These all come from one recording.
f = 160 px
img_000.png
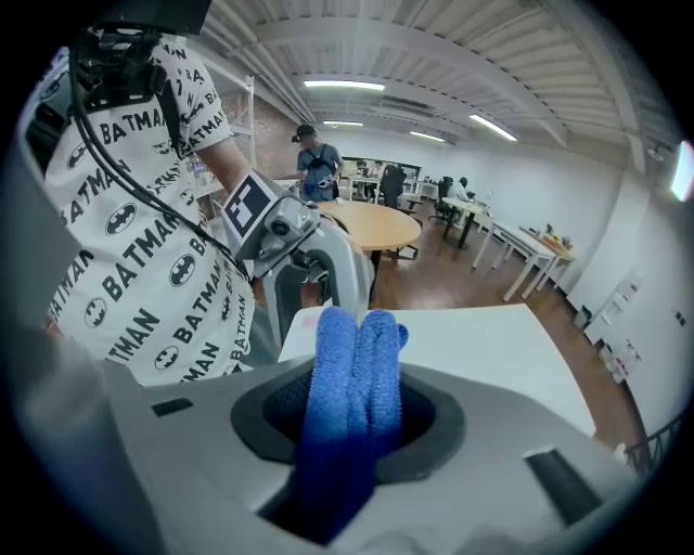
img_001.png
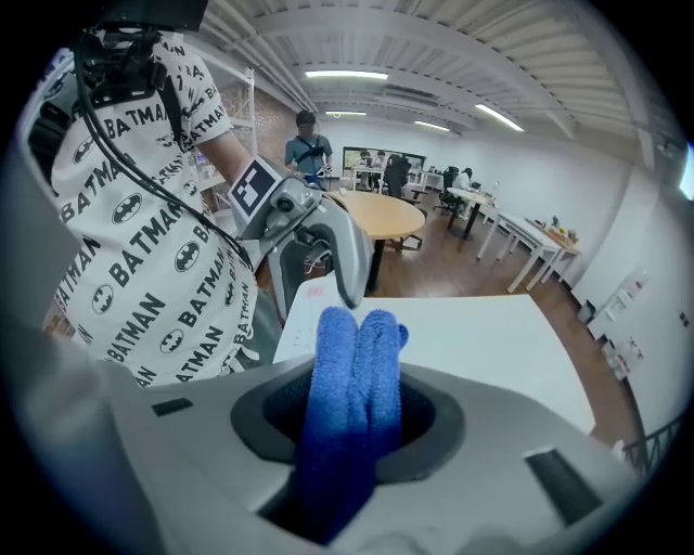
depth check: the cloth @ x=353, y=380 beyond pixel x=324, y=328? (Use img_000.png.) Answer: no
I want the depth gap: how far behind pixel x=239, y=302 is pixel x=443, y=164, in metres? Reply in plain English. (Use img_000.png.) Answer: The range offset of pixel x=443, y=164 beyond pixel x=239, y=302 is 4.33 meters.
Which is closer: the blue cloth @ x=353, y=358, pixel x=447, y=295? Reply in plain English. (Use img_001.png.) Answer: Of the blue cloth @ x=353, y=358 and pixel x=447, y=295, the lower depth value goes to the blue cloth @ x=353, y=358.
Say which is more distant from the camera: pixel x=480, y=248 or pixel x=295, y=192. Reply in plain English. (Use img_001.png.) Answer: Checking pixel x=480, y=248 against pixel x=295, y=192, the farther from the camera turns out to be pixel x=480, y=248.
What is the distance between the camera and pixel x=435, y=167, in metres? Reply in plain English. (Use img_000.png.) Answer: The camera sees pixel x=435, y=167 at a depth of 4.71 meters.
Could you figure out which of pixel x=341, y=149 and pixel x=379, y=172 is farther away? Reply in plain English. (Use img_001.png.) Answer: Of pixel x=341, y=149 and pixel x=379, y=172, the camera is farther from pixel x=341, y=149.
